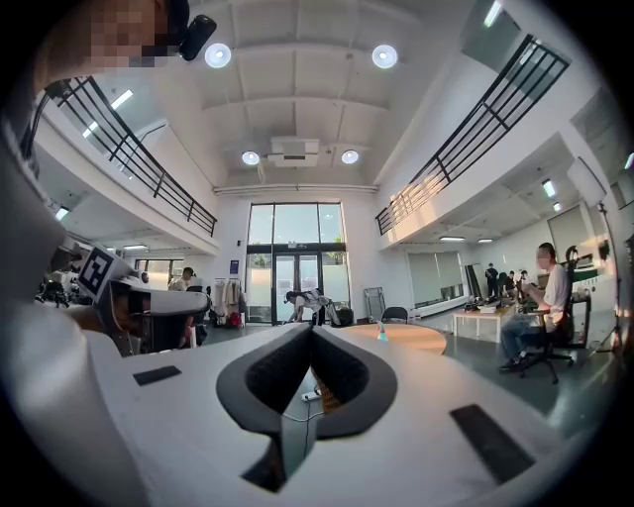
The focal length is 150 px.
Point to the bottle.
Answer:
(382, 334)

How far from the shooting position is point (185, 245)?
3590mm

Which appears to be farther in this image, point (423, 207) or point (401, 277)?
point (401, 277)

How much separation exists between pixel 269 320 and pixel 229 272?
6.462 ft

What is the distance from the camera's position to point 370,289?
445.3 cm

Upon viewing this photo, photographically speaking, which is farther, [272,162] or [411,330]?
[272,162]

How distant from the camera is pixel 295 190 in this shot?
16.442ft

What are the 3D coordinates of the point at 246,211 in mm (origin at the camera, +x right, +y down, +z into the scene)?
(-2329, -1472, 4909)

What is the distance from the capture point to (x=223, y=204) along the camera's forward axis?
4.859m

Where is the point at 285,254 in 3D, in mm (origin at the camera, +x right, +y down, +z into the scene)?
(-878, 58, 4867)

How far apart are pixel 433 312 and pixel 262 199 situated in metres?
7.660

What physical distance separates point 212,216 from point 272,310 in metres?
3.689

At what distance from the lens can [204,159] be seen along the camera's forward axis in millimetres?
3606

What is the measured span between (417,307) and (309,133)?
6.912 m

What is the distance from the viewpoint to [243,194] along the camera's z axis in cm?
484.4

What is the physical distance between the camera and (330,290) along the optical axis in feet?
15.391

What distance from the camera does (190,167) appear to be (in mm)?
3182

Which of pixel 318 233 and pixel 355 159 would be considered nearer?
pixel 355 159
